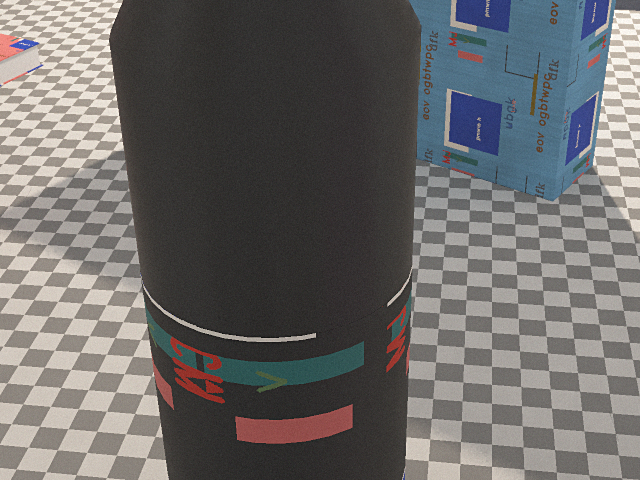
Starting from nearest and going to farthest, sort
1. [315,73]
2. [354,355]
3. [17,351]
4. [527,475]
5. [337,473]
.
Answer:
[315,73] < [354,355] < [337,473] < [527,475] < [17,351]

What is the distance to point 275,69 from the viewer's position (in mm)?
250

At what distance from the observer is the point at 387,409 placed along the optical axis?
0.328 m

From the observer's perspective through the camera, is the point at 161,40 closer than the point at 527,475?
Yes

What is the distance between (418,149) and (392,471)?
39.3 centimetres

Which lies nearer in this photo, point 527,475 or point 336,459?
point 336,459

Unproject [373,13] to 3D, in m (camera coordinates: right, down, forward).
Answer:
(0.014, -0.058, 0.260)

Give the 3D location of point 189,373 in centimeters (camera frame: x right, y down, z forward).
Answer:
(-4.0, 4.1, 30.9)

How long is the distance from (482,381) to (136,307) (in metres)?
0.198

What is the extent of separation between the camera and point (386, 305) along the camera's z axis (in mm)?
305

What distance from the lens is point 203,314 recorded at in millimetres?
292

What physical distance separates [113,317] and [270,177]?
322 millimetres

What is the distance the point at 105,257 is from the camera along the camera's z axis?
0.615m

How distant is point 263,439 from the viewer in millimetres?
312

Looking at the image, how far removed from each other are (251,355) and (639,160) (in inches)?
19.25

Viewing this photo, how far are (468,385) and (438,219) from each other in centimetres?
16.3

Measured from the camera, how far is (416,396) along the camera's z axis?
1.646ft

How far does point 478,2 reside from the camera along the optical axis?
24.80 inches

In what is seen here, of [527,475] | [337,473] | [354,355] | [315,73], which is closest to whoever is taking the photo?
[315,73]

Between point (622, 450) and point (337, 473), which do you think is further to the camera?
point (622, 450)

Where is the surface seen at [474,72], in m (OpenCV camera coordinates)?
(0.100, -0.109, 0.654)

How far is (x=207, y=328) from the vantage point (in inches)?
11.60

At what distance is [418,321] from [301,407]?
0.256 metres
